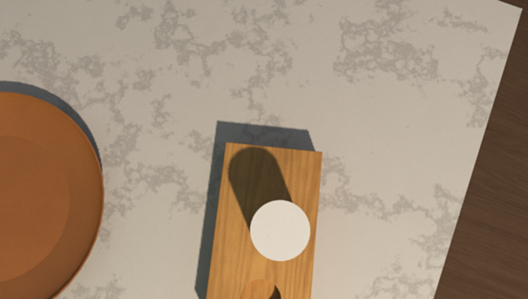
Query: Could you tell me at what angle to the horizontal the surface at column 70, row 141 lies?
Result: 23°
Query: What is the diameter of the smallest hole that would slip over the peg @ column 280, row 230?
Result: 1.6 in
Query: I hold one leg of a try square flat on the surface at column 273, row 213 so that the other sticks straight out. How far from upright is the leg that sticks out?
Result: 0°
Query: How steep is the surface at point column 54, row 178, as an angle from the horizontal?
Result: 0°
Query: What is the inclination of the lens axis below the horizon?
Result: 78°
